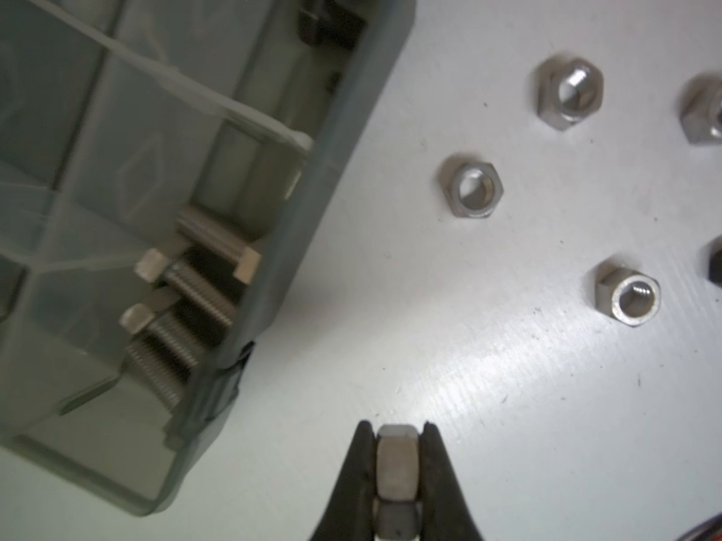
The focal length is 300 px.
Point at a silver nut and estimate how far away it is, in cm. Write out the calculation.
Position in the image: (627, 290)
Opposite edges: (616, 319), (639, 273)
Apparent size = √((639 − 616)² + (319 − 273)²) = 51 px
Physical size ≈ 2.3 cm
Distance from the camera = focal length × physical size ÷ apparent size = 300 × 2.3 ÷ 51 = 13.5 cm
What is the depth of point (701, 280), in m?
0.151
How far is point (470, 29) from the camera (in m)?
0.139
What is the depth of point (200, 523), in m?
0.173
